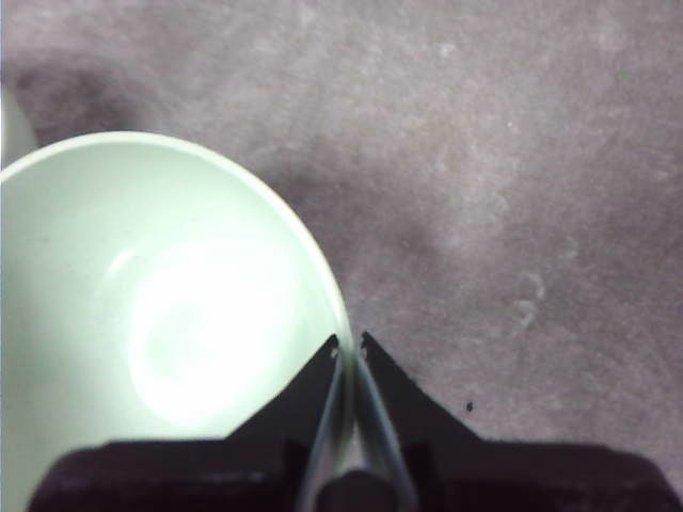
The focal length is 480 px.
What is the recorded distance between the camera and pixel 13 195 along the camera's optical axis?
0.447 feet

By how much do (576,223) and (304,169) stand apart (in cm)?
12.4

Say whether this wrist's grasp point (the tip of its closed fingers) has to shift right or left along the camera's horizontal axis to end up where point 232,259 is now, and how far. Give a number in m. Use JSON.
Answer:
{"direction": "left", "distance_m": 0.041}

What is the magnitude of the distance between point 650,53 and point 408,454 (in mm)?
236

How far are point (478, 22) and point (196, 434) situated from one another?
0.737ft

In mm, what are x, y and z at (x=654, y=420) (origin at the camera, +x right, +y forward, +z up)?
(116, 184, -64)

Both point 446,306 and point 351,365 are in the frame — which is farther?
point 446,306

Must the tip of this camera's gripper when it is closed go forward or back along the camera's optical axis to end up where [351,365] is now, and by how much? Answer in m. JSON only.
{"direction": "back", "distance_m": 0.018}

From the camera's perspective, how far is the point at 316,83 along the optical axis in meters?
0.243

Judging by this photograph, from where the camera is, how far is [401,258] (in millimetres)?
213

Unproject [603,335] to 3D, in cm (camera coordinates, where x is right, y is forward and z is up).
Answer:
(10.1, 19.4, -3.3)

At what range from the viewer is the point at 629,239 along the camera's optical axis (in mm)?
202

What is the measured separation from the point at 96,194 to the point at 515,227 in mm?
162

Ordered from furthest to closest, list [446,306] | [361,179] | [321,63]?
1. [321,63]
2. [361,179]
3. [446,306]

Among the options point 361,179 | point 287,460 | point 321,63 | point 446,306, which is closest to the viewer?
point 287,460

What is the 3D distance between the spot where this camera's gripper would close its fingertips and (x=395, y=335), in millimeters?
75

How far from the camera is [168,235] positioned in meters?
0.166

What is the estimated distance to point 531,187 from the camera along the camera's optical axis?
213mm

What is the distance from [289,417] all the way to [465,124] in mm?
178

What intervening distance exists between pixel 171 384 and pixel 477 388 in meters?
0.118

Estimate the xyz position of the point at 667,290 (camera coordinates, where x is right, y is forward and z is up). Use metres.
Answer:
(0.128, 0.195, -0.015)

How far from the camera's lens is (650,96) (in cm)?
21.8

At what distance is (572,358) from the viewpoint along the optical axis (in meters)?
0.193

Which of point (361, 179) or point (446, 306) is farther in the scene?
point (361, 179)

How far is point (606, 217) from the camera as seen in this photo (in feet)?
0.674

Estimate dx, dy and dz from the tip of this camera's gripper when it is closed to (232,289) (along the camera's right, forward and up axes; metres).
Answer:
(-0.042, 0.036, 0.013)
